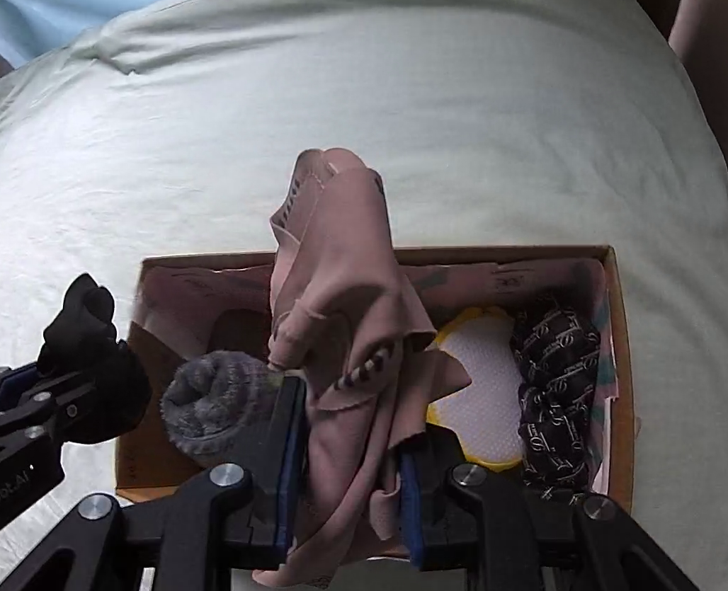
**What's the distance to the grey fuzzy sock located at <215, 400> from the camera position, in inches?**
10.3 in

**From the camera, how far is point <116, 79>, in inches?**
20.4 in

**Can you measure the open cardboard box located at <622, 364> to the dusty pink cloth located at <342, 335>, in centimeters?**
17.5 cm

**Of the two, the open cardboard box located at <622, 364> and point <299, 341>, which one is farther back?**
the open cardboard box located at <622, 364>

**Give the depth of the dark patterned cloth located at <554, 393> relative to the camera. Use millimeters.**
233 mm

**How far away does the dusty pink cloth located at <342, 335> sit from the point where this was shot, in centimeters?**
9.4 cm

